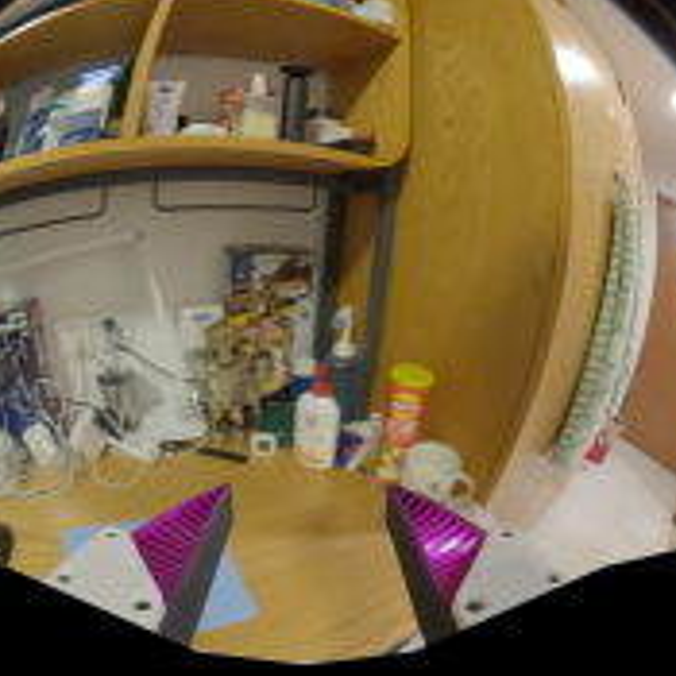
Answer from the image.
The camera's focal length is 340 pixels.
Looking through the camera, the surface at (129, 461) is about 53.0 cm away.
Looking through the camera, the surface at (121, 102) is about 31.4 cm away.
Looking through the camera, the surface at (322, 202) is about 74.7 cm away.
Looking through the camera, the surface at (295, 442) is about 61.8 cm away.
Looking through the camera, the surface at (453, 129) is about 43.7 cm away.
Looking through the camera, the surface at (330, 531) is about 46.6 cm away.
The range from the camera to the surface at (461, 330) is 50.6 cm.
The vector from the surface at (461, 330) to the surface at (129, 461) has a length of 64.4 cm.
